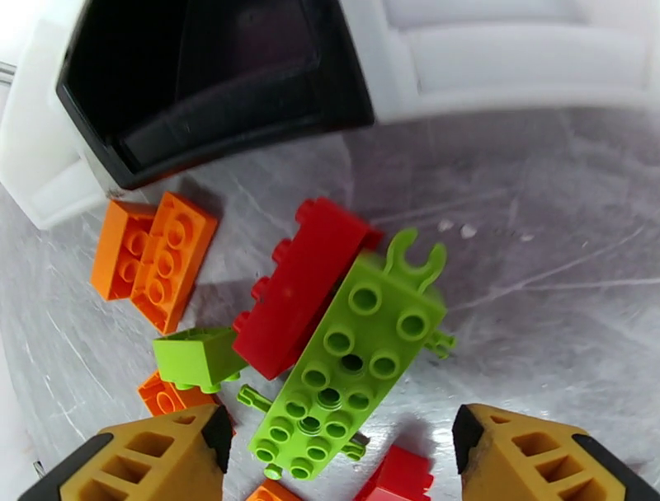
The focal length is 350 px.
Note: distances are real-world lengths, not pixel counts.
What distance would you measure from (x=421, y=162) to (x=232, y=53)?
113 millimetres

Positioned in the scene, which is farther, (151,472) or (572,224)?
(572,224)

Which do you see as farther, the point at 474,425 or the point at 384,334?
the point at 384,334

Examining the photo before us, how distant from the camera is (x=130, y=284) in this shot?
15.8cm

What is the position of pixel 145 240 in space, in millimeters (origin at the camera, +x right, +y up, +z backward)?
(-99, 6, -157)

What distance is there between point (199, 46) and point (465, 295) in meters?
0.188

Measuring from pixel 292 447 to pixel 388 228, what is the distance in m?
0.095

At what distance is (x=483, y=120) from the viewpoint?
121mm

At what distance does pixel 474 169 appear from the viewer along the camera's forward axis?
0.402 ft

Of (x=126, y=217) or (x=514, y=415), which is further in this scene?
(x=126, y=217)

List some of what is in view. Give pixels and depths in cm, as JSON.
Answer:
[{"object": "red brick", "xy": [297, 288], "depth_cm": 11.1}, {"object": "green plate", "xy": [355, 353], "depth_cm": 10.4}]

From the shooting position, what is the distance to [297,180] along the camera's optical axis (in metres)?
0.144

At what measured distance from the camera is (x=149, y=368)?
17.5cm

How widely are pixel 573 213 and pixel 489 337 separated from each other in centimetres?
5.9

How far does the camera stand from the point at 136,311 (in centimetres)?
17.8

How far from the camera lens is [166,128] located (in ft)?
0.377

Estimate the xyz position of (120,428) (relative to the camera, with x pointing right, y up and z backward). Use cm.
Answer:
(-5.4, -4.4, -6.3)

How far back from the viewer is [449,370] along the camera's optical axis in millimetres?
127
